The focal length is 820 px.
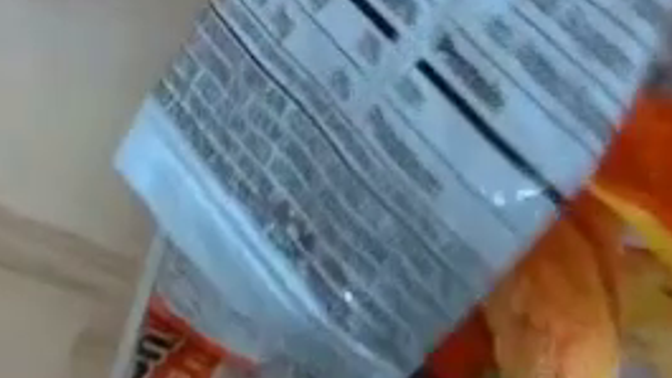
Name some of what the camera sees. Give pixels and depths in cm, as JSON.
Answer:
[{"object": "orange packet", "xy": [566, 84], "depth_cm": 8.0}]

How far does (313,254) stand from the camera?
8.7 cm

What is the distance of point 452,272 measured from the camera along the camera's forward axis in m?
0.081

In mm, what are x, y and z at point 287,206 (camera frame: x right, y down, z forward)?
(-5, 2, 89)

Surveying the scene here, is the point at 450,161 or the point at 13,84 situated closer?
the point at 450,161

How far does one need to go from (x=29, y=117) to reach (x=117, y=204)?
0.091ft

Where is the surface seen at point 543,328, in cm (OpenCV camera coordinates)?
(2.6, 1.7, 10.1)

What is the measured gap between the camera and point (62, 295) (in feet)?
0.666

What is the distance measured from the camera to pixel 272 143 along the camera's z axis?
0.297 feet

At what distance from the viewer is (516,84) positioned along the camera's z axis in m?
0.081

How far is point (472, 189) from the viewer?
8.1cm

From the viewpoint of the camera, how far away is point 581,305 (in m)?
0.103

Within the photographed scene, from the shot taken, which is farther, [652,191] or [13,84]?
[13,84]

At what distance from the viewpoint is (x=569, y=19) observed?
8.2cm

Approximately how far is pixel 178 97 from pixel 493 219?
0.040 m

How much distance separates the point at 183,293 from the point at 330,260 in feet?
0.164

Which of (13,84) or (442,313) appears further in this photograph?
(13,84)
